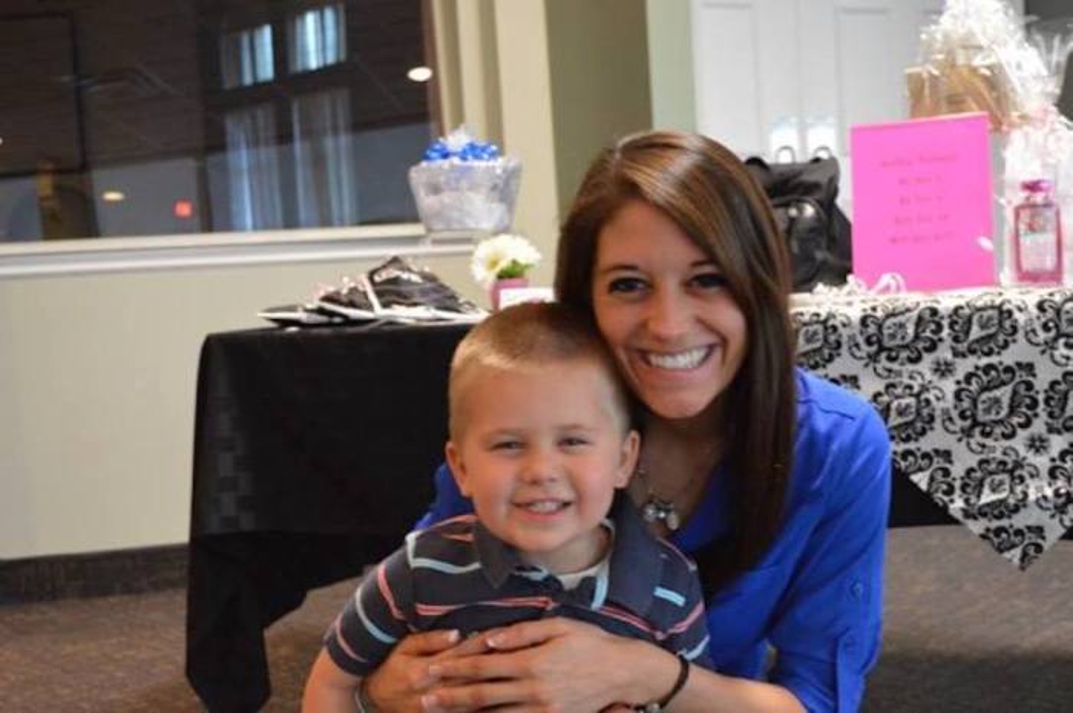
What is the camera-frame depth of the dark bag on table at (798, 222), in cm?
205.9
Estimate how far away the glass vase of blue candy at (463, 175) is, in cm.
239.1
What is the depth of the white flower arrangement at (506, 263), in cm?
205.1
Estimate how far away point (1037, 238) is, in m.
1.596
